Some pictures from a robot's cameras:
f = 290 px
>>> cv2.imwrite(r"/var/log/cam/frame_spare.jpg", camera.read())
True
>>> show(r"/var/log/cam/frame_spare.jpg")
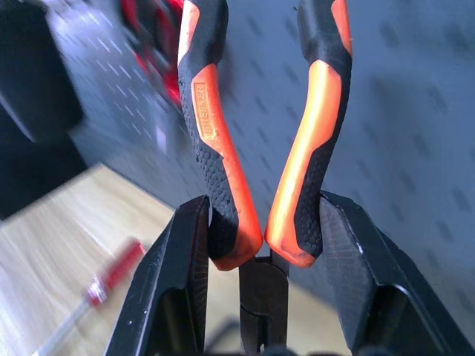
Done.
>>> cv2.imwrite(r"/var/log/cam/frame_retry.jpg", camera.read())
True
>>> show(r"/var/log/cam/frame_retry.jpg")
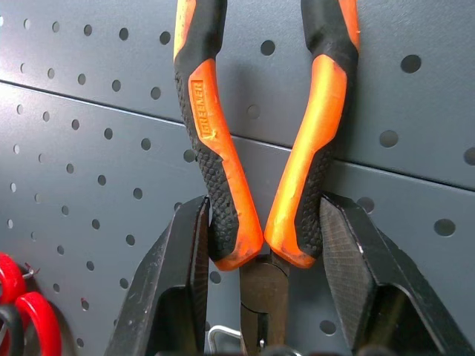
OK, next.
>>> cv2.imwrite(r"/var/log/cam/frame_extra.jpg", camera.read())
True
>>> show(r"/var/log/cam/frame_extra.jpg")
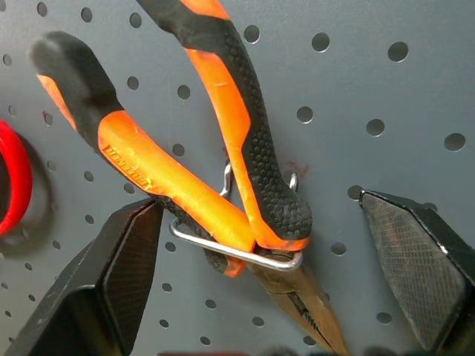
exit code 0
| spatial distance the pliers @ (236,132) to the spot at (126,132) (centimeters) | 3.4 |
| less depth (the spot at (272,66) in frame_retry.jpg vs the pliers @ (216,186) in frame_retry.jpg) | pliers @ (216,186) in frame_retry.jpg |
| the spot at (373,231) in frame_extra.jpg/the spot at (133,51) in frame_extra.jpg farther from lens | spot at (133,51) in frame_extra.jpg |
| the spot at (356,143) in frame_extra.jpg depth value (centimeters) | 10.3 |
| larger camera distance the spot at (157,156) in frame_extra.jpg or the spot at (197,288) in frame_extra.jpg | spot at (197,288) in frame_extra.jpg |
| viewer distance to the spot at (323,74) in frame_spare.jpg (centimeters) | 8.5 |
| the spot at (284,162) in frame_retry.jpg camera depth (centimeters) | 10.9 |
